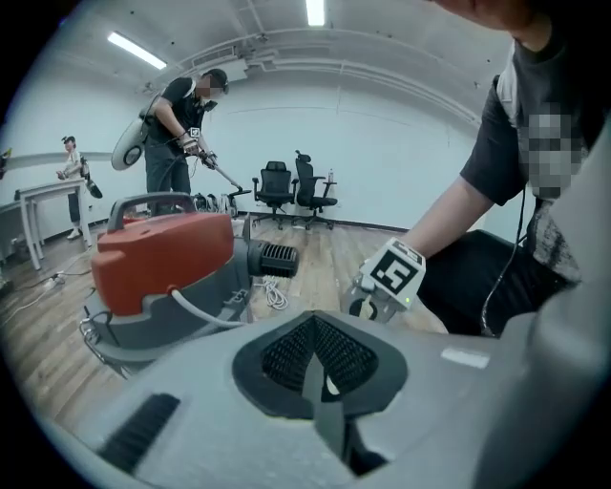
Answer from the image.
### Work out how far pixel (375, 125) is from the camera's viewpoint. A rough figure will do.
2.1 m

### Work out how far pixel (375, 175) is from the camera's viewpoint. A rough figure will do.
2.4 m

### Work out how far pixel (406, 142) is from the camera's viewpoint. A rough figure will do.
2.1 m

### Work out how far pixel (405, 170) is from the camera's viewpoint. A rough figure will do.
2.3 m

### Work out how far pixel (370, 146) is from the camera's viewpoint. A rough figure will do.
2.2 m

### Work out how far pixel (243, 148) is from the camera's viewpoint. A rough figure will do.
2.4 m

